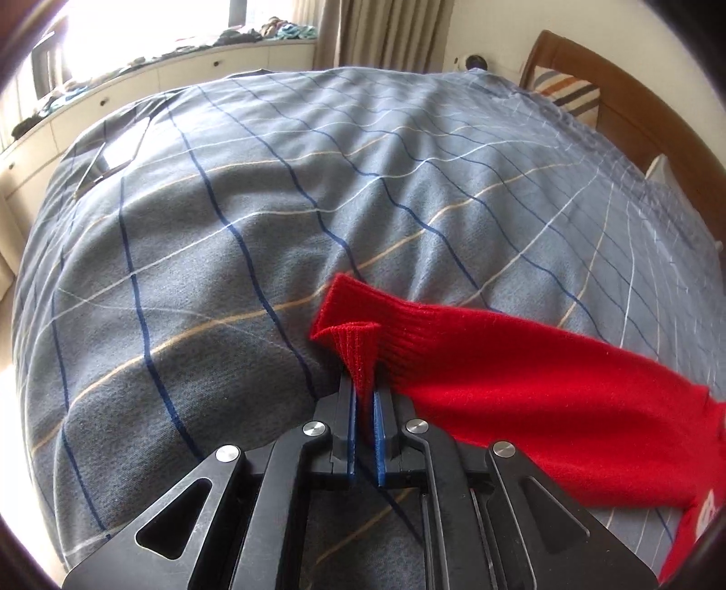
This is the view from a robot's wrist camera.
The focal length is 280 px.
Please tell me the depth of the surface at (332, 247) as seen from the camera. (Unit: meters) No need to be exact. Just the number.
0.13

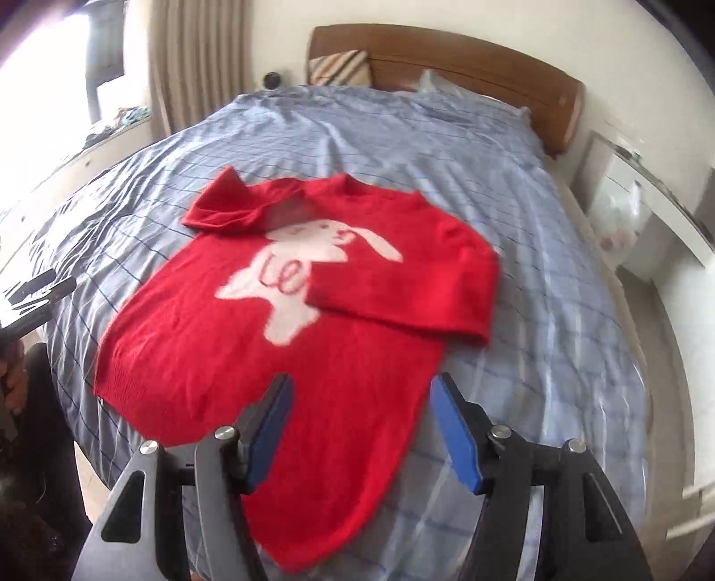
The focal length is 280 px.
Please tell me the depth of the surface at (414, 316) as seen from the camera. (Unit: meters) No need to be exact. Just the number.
0.27

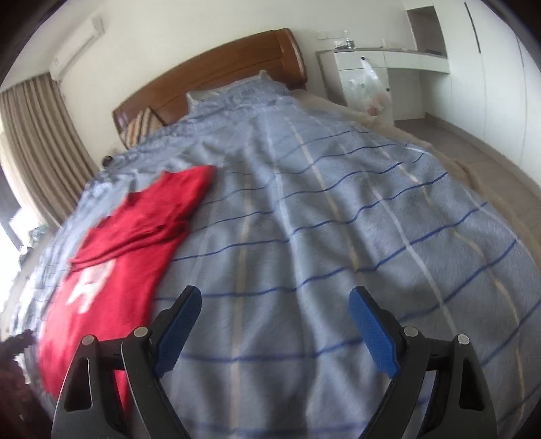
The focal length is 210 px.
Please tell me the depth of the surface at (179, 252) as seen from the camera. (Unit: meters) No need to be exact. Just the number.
0.22

